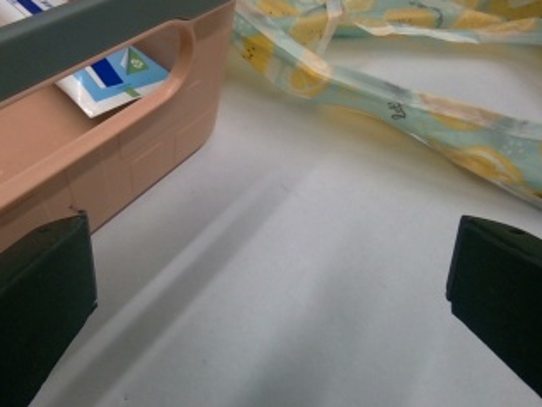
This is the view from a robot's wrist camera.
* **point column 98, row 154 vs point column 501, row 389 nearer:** Point column 98, row 154.
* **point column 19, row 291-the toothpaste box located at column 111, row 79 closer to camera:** Point column 19, row 291.
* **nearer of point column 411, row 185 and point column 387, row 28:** Point column 411, row 185.
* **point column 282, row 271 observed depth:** 0.152 m.
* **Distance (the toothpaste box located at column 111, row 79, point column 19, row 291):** 0.143 m.
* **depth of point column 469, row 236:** 0.086 m.
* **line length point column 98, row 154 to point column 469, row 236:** 0.105 m.
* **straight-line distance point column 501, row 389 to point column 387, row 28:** 0.220 m.
